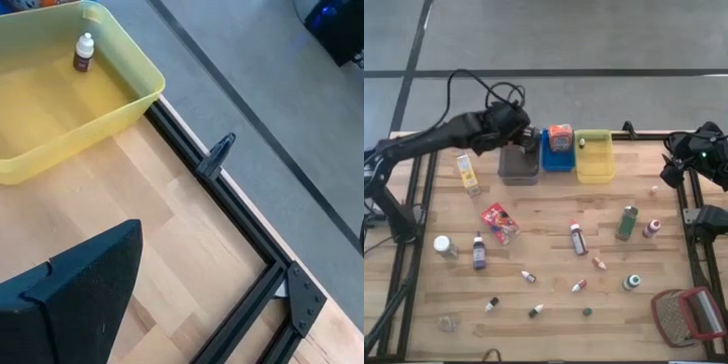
Sideways, where's the yellow bin seen at (30, 101) compared to the fingertips?
A: right by 21.2 centimeters
B: left by 21.2 centimeters
B
Along the line the hand is pointing, how far ahead of the fingertips does the yellow bin seen at (30, 101) lie?
A: 24.2 centimeters
B: 97.7 centimeters
C: 48.6 centimeters
D: 196.1 centimeters
A
